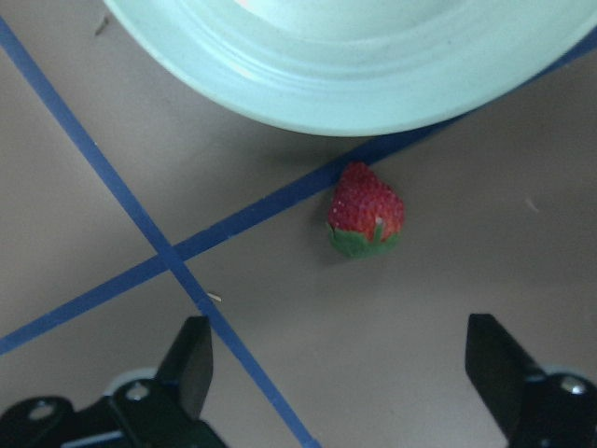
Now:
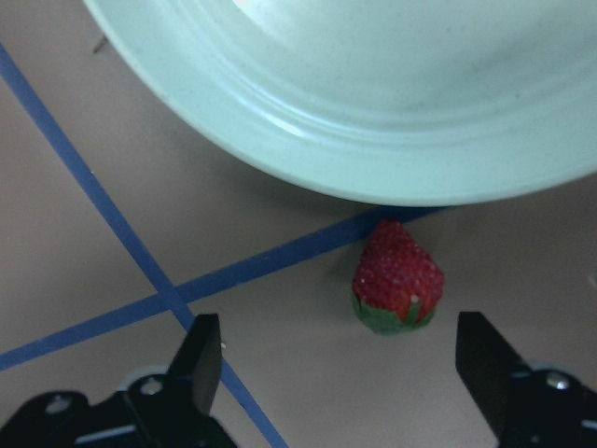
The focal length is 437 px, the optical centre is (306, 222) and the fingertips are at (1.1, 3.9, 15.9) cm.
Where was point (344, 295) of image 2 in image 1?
[323, 236]
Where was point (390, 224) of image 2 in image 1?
[356, 164]
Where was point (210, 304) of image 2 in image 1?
[205, 259]
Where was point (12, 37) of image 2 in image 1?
[23, 26]
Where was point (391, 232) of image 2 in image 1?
[357, 170]
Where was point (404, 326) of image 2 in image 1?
[372, 245]
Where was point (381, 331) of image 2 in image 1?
[353, 253]
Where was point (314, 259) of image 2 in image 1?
[295, 207]
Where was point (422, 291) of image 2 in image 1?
[384, 214]
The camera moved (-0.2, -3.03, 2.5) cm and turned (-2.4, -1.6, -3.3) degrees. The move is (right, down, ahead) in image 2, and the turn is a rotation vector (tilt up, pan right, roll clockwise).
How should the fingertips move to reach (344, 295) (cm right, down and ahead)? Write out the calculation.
Match in image 1: (323, 236)
Lens distortion: small
Without the rotation = (323, 236) rotated by (2.4, 1.6, 3.3) degrees = (335, 219)
Shift in y = 219 - 295 = -76 px
Pixels from centre = 219 - 222 = -3 px
Depth = (focal length * move down - pixels from centre * move ahead) / shift = (437 * (-3.03) - (-3) * 2.5) / (-76) = (-1324.11 - (-7.5)) / (-76) = -1316.61 / (-76) = 17.3 cm
Right of the camera = (x - centre x) * depth / focal length = (344 - 306) * 17.3 / 437 = 1.5 cm
Down from the camera = (y - centre y) * depth / focal length = (295 - 222) * 17.3 / 437 = 2.9 cm
From the fingertips = (right, down, depth) - fingertips = (1.5, 2.9, 17.3) - (1.1, 3.9, 15.9) = (0.4, -1.0, 1.4) cm
Between the fingers? maybe
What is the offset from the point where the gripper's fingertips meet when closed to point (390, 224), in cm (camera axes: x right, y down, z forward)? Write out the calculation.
Match in image 1: (356, 164)
Lens distortion: small
Without the rotation = (356, 164) rotated by (2.4, 1.6, 3.3) degrees = (373, 148)
Shift in y = 148 - 224 = -76 px
Pixels from centre = 148 - 222 = -74 px
Depth = (focal length * move down - pixels from centre * move ahead) / shift = (437 * (-3.03) - (-74) * 2.5) / (-76) = (-1324.11 - (-185)) / (-76) = -1139.11 / (-76) = 15.0 cm
Right of the camera = (x - centre x) * depth / focal length = (390 - 306) * 15.0 / 437 = 2.9 cm
Down from the camera = (y - centre y) * depth / focal length = (224 - 222) * 15.0 / 437 = 0.1 cm
From the fingertips = (right, down, depth) - fingertips = (2.9, 0.1, 15.0) - (1.1, 3.9, 15.9) = (1.8, -3.8, -0.9) cm
Between the fingers? no
